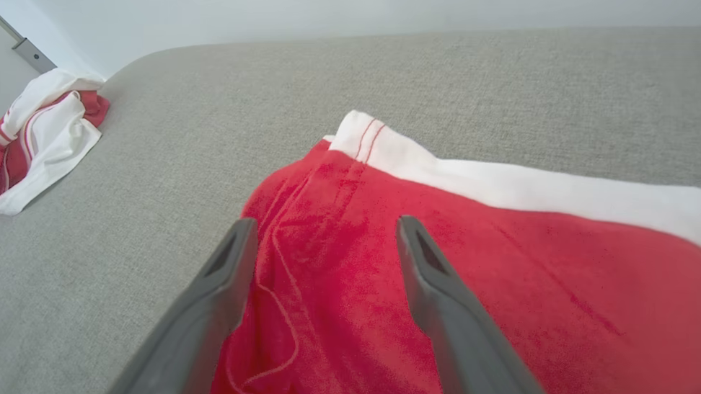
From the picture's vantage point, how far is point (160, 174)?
28.7 cm

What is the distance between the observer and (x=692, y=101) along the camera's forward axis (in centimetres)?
17.7

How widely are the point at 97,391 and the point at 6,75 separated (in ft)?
3.38

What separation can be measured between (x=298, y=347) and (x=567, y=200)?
133 mm

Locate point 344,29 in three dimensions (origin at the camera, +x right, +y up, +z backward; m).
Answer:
(-0.008, 0.239, -0.520)

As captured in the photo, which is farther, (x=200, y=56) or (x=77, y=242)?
(x=200, y=56)

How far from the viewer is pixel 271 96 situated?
0.30m

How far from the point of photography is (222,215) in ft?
0.76

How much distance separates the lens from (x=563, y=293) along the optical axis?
13.9 cm

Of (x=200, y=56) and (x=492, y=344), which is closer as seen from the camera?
(x=492, y=344)

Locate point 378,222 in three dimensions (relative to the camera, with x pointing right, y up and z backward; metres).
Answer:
(0.013, -0.012, -0.157)

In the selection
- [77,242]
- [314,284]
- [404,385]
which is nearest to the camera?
[404,385]

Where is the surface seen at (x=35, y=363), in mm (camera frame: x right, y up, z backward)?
(-213, -112, -220)

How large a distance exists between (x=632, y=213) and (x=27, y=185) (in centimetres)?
48.4

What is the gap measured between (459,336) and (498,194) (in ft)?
0.37

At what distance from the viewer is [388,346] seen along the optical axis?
13.3cm

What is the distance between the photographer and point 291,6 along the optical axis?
53.0 centimetres

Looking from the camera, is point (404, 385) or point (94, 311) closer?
point (404, 385)

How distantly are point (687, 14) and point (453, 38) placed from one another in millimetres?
250

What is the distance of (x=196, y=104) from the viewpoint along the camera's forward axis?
0.34m

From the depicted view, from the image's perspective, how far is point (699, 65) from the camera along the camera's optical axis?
19.3cm

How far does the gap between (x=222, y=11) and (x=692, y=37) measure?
0.60 metres

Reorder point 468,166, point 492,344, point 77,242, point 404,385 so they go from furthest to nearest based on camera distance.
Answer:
point 77,242, point 468,166, point 404,385, point 492,344
